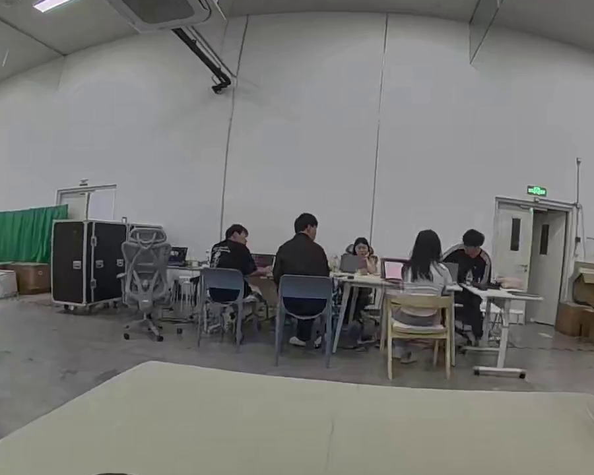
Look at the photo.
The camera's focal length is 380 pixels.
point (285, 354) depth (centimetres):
351.1
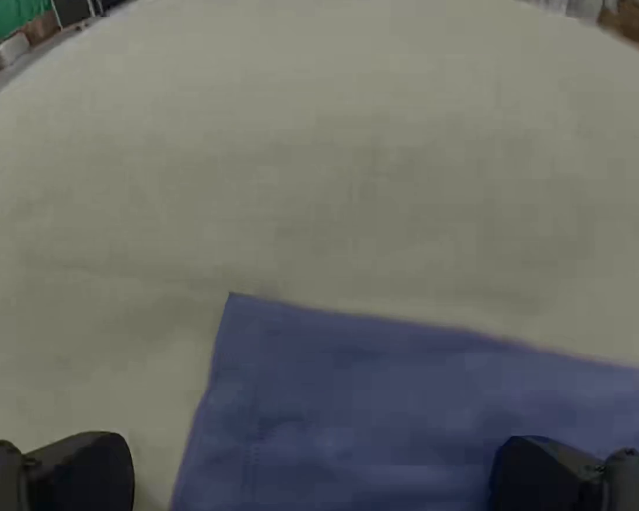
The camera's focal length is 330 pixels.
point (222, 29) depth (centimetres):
34.3
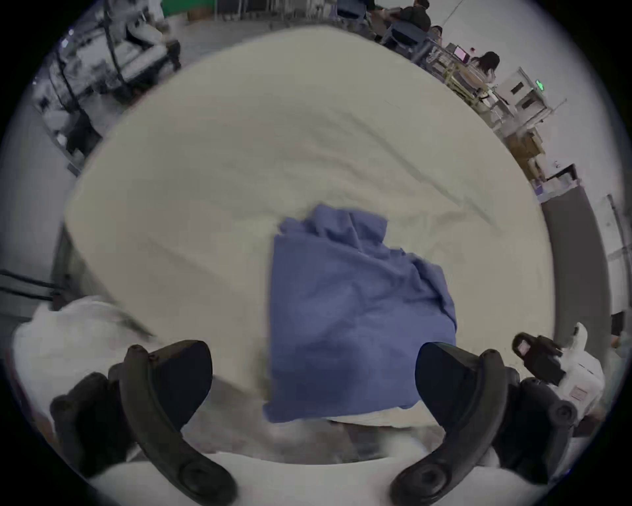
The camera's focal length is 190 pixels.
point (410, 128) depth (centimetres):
34.0
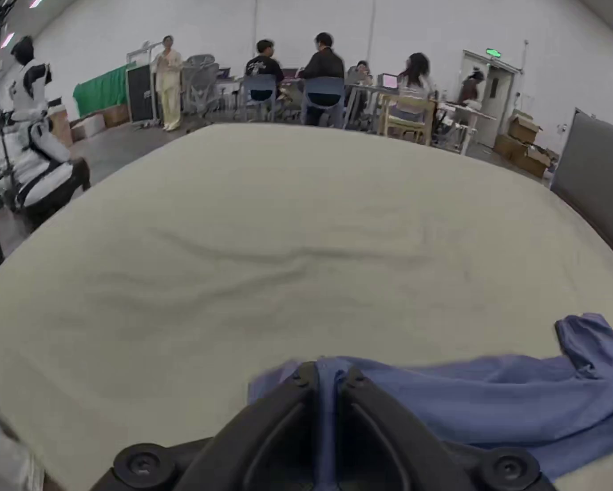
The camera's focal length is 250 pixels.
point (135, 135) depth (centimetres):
364.2
